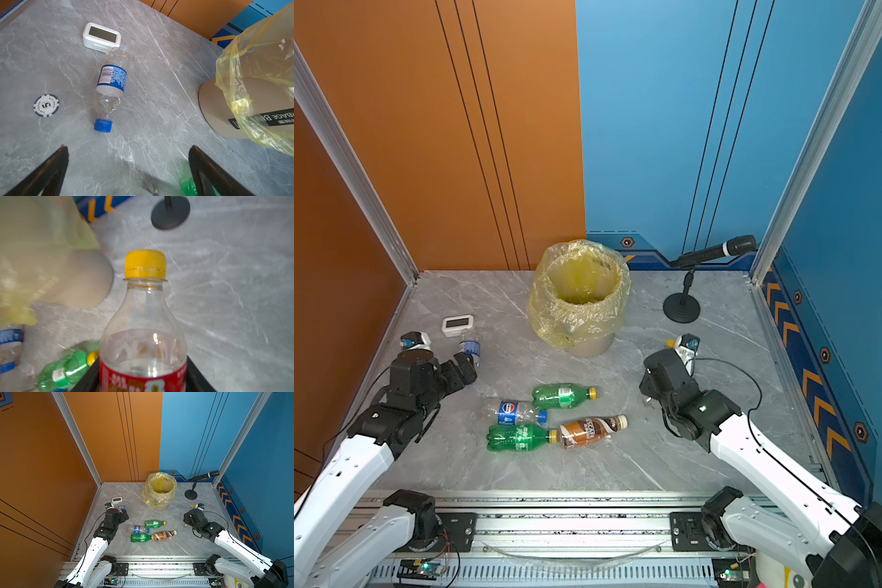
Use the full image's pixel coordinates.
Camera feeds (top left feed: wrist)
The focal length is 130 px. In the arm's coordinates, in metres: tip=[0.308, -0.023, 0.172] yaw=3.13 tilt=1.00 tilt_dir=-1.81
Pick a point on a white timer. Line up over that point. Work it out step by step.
White timer: pixel (101, 36)
Spot straight below the gripper: (98, 154)
Offset right in the image ≈ -0.023 m (measured in the arm's xy plane; from this camera angle, the point appears right of the landing spot)
Offset up in the image ≈ 0.233 m
Image right, in the arm's axes = (cos(yaw), sin(yaw)) = (cos(3.13), sin(3.13)) = (-1.000, 0.012)
Image up, in the arm's axes = (-sin(yaw), cos(yaw)) = (-0.012, -1.000)
Move = offset right × image right + offset up × image up = -0.023 × (-1.000, 0.012) + 0.233 × (-0.012, -1.000) = (0.020, -0.233) m
New position = tip + move = (0.308, -0.023) + (0.020, -0.233) = (0.328, -0.256) m
Distance to move = √(0.020² + (-0.233)²) = 0.234 m
Lined up to begin with (within 0.02 m)? 0.234 ≥ 0.02, so no
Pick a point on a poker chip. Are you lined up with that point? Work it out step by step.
Poker chip: pixel (46, 105)
Spot straight below the gripper: (98, 154)
Offset right in the image ≈ -0.103 m
Offset up in the image ≈ 0.075 m
Image right, in the arm's axes = (cos(yaw), sin(yaw)) = (cos(3.13), sin(3.13)) = (-1.000, 0.012)
Image up, in the arm's axes = (-sin(yaw), cos(yaw)) = (-0.012, -1.000)
Move = offset right × image right + offset up × image up = -0.103 × (-1.000, 0.012) + 0.075 × (-0.012, -1.000) = (0.102, -0.076) m
New position = tip + move = (0.308, -0.023) + (0.102, -0.076) = (0.410, -0.099) m
Distance to move = √(0.102² + (-0.076)²) = 0.127 m
Lined up (within 0.02 m)? 0.127 ≥ 0.02, so no
